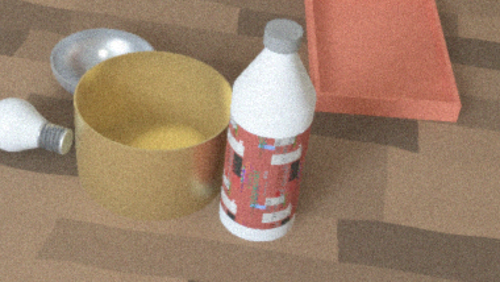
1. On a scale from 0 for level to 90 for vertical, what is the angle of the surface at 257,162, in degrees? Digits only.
90
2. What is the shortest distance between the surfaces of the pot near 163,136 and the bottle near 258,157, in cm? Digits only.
0.5
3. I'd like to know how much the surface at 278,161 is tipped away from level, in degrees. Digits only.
90
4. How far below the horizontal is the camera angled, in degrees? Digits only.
40
